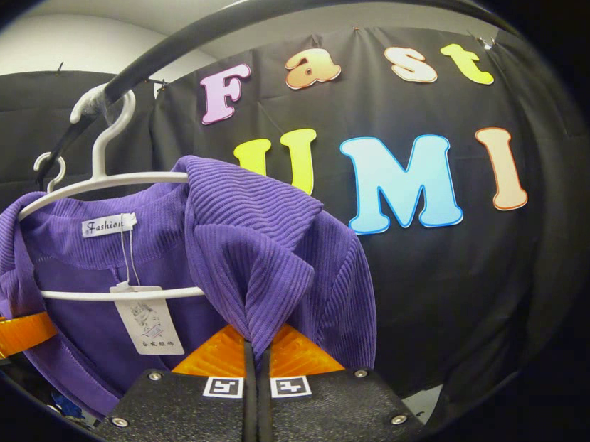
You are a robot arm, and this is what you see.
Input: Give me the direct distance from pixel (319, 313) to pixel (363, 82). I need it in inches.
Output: ~32.5 inches
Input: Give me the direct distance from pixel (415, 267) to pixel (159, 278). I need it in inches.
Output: ~25.2 inches
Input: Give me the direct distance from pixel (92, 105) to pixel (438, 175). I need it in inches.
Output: ~29.2 inches
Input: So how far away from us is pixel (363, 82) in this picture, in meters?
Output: ~0.641 meters
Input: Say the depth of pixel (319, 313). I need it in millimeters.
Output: ~156 millimeters
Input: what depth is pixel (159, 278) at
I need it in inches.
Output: ~6.0 inches
